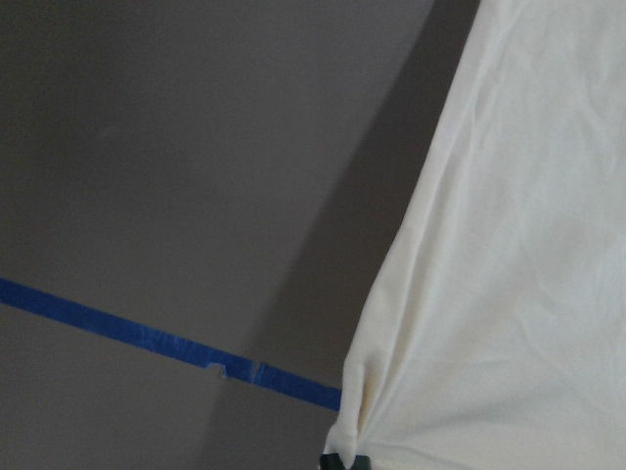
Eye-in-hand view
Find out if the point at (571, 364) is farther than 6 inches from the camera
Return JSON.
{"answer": true}

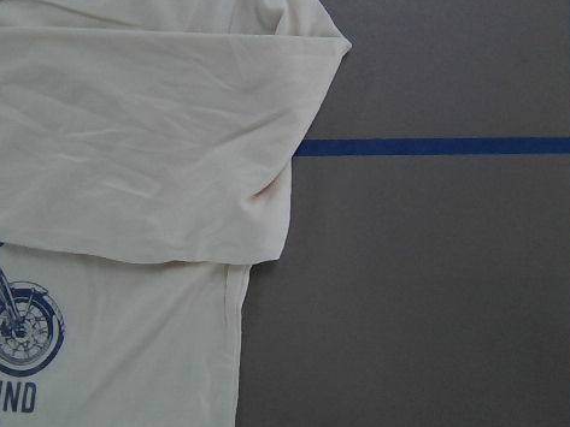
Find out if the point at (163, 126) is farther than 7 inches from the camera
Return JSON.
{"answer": true}

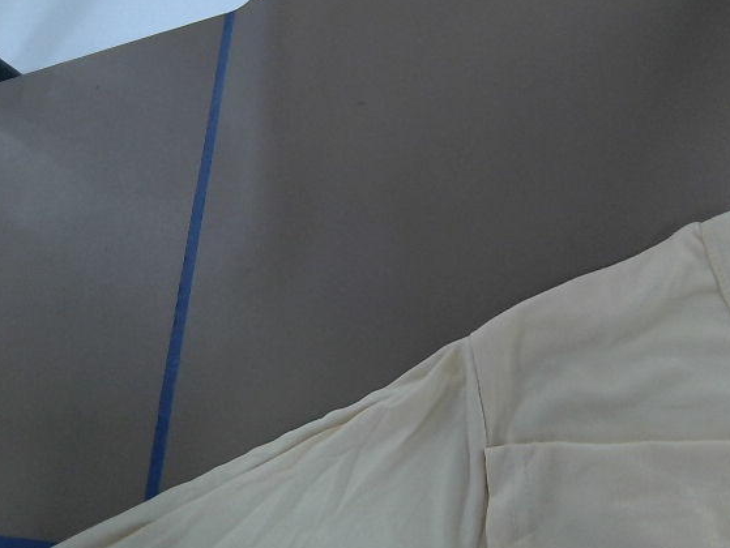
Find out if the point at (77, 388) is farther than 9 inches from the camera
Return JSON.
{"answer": true}

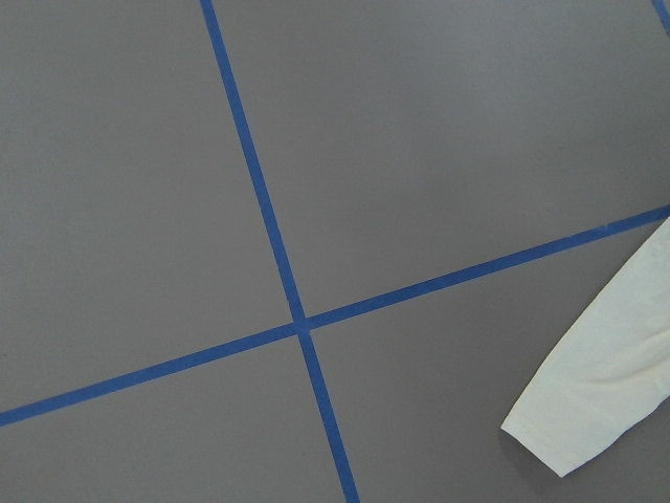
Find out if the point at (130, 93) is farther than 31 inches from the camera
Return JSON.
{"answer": false}

